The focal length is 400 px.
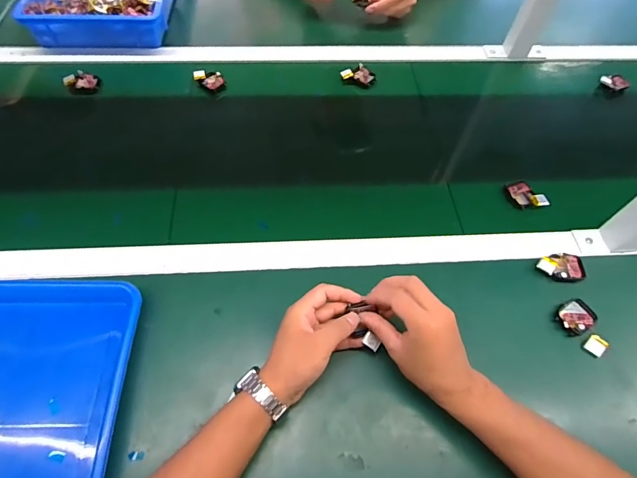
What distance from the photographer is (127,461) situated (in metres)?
0.386

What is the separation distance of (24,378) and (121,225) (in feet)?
0.896

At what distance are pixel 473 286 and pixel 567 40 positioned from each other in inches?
43.79

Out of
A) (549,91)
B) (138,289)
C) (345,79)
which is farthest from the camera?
(549,91)

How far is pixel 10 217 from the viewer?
2.043 ft

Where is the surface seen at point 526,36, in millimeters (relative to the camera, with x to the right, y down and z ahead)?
(380, -369, 731)

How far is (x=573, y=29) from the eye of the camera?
121.3cm

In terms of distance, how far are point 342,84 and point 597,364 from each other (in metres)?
0.566

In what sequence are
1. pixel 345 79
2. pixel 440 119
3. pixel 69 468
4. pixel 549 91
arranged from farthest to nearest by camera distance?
pixel 440 119 → pixel 549 91 → pixel 345 79 → pixel 69 468

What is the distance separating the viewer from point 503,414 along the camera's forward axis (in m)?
0.376

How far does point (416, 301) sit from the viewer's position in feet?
1.284

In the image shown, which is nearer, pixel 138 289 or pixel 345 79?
pixel 138 289

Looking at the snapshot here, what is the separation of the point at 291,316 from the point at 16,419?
12.02 inches

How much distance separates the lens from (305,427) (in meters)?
0.416

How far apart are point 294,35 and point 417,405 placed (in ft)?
2.551

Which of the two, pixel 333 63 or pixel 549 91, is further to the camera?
pixel 549 91

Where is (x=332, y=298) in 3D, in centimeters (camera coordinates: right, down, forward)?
(1.5, 6.4, 42.8)

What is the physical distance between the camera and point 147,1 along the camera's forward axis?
718 mm

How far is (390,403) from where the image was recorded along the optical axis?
1.413ft

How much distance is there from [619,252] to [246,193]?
0.519 m

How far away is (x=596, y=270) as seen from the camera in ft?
1.720

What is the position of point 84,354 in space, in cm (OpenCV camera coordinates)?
(-26.1, 12.9, 44.0)

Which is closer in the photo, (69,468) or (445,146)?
(69,468)
